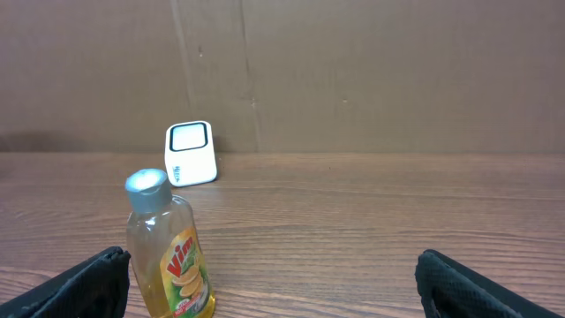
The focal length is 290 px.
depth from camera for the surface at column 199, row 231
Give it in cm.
41.3 cm
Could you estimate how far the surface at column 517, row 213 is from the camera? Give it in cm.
39.6 cm
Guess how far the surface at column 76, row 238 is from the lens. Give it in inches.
16.5 in
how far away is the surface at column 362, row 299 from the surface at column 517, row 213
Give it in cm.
27.7 cm
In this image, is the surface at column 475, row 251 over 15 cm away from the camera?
Yes
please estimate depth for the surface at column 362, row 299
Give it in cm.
29.3 cm
